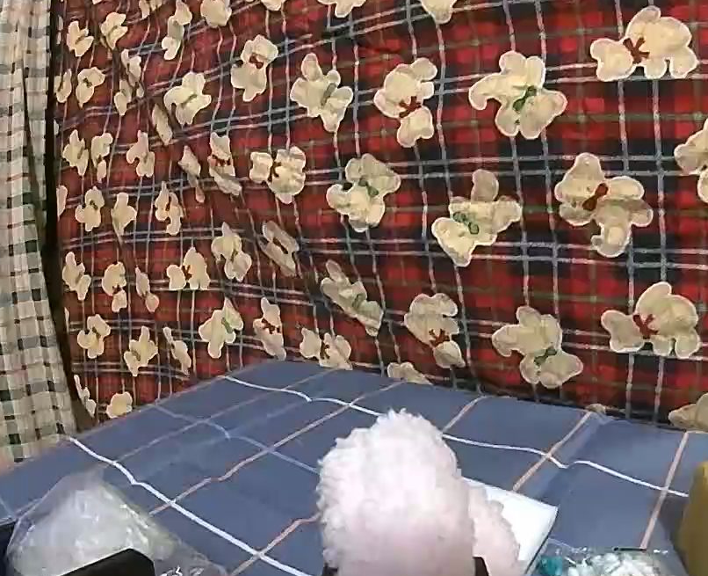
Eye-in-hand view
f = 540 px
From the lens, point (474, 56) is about 39.8 centimeters away.
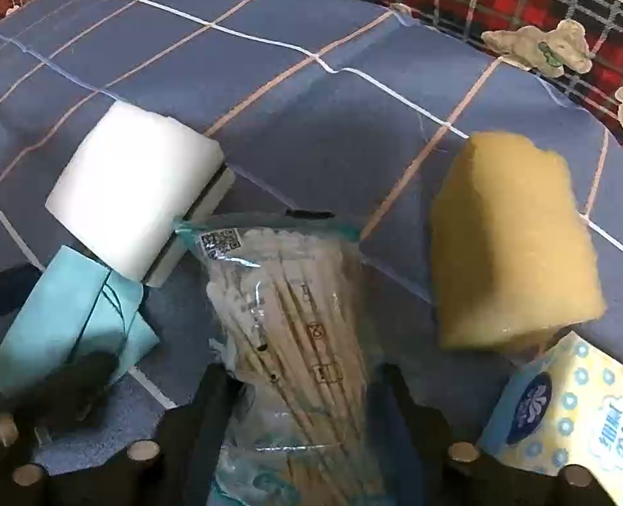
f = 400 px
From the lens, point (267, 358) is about 10.6 centimeters away.
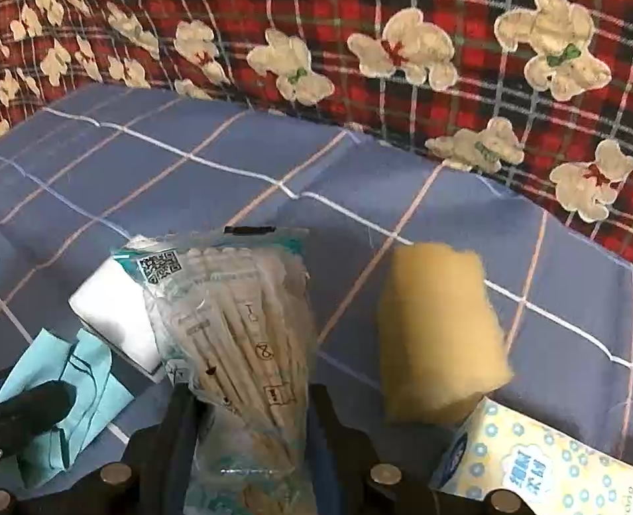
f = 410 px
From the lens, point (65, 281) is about 21.7 centimeters away.
